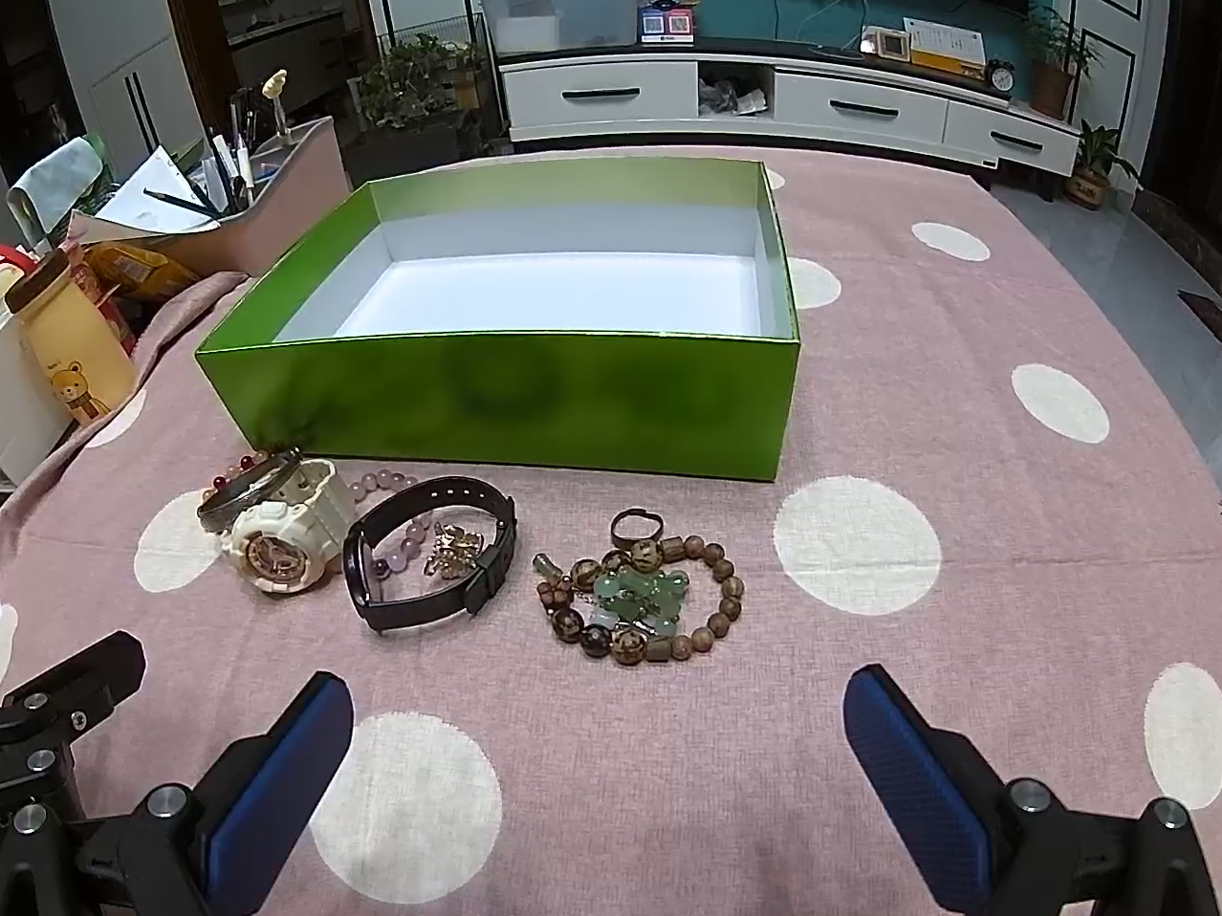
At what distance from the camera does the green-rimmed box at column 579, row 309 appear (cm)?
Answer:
33.6 cm
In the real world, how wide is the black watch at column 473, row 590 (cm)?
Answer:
6.5 cm
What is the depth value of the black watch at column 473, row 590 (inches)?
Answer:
8.2 in
